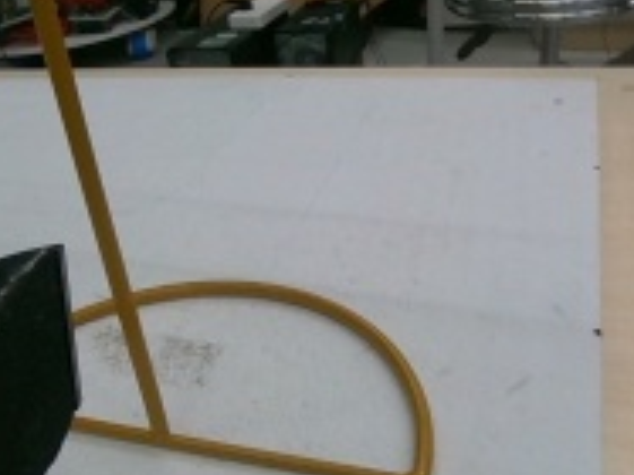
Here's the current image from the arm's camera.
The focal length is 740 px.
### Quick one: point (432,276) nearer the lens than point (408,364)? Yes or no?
no

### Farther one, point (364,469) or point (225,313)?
point (225,313)

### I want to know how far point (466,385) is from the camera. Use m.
0.229 meters

